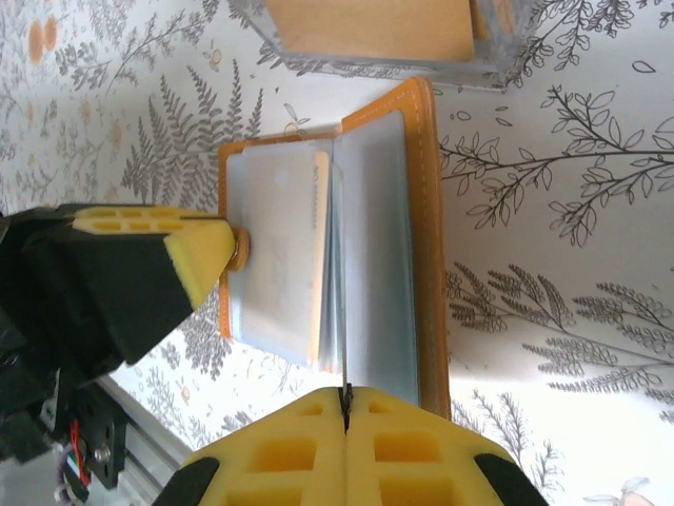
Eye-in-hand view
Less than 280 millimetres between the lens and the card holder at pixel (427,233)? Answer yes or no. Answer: yes
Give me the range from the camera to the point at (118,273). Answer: 154 millimetres
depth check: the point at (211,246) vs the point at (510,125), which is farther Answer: the point at (211,246)
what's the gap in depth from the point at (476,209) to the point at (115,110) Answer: 158 millimetres
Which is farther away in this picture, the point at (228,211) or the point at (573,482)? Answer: the point at (228,211)
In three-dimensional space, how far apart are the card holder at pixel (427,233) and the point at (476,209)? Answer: 32 millimetres
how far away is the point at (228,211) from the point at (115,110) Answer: 162 millimetres
